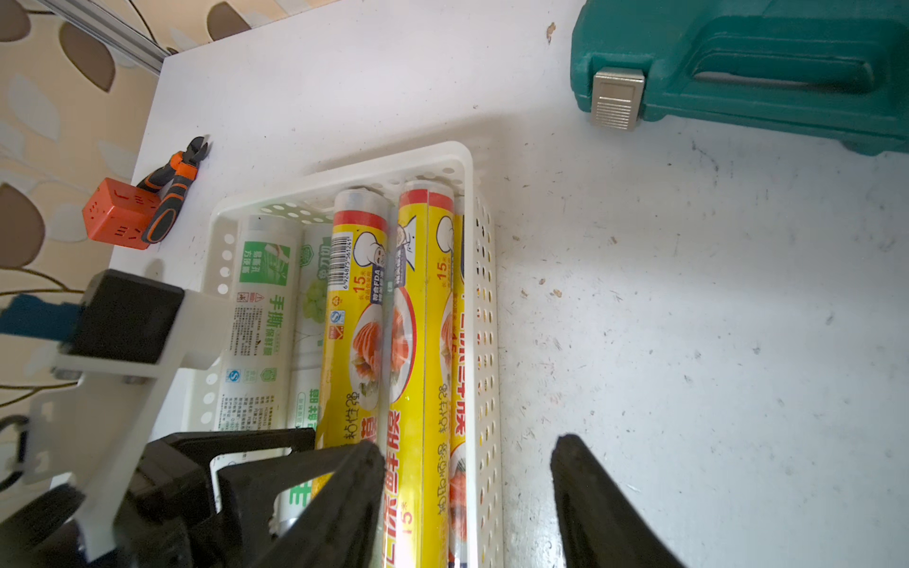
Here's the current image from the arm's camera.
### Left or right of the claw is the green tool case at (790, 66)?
right

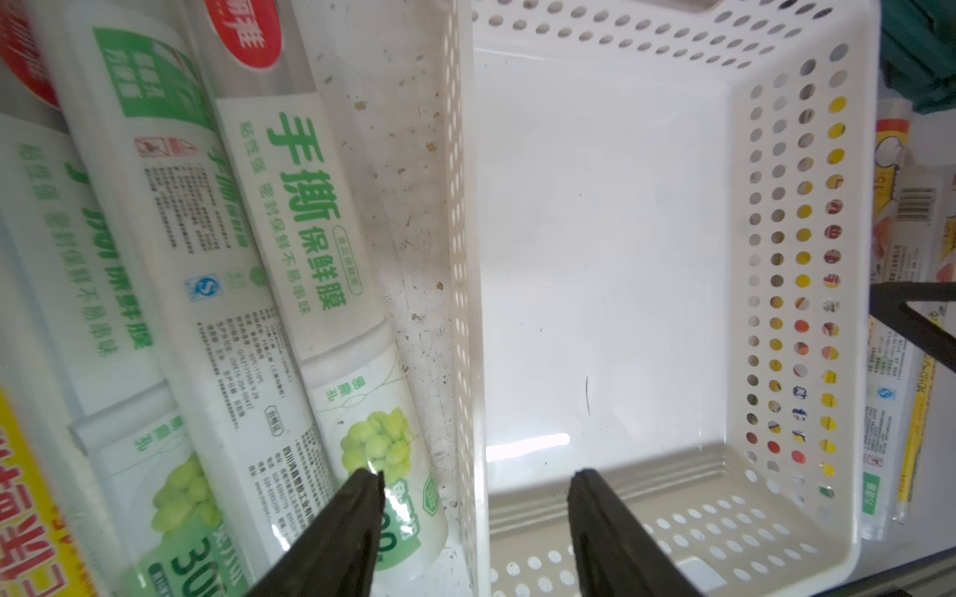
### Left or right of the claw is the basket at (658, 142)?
right

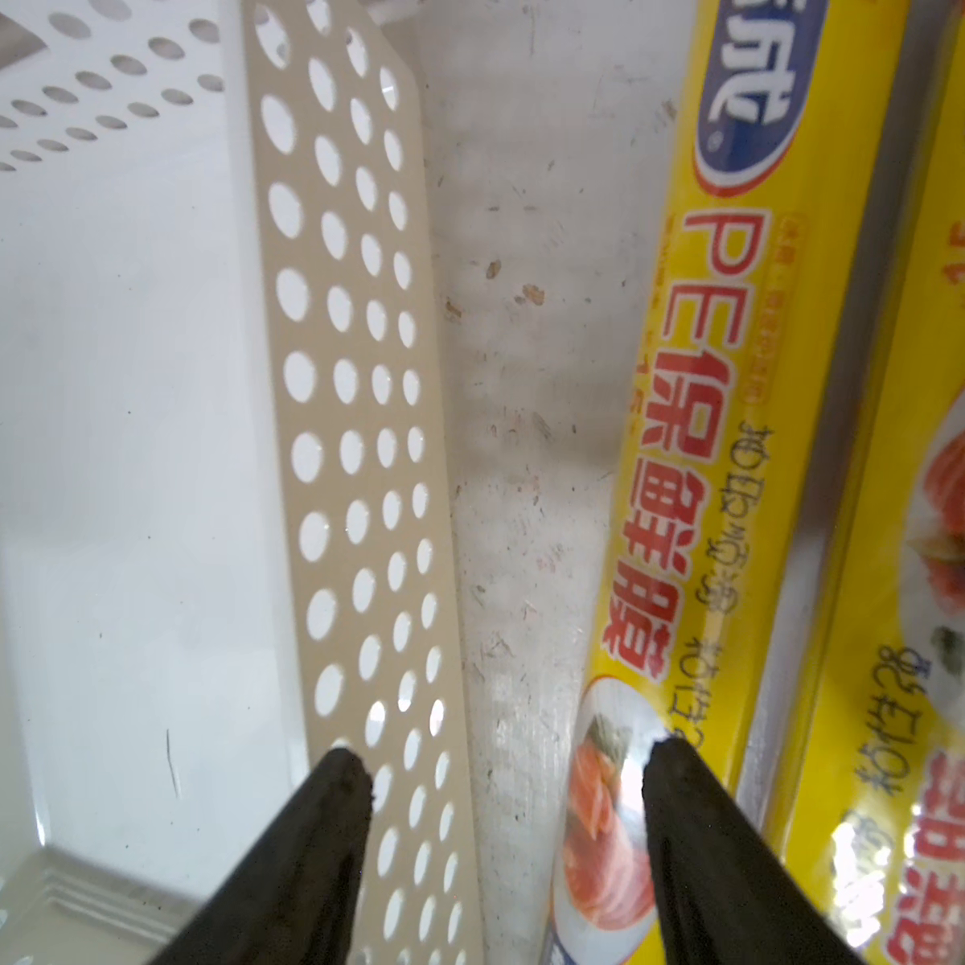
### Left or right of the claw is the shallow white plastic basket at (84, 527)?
left

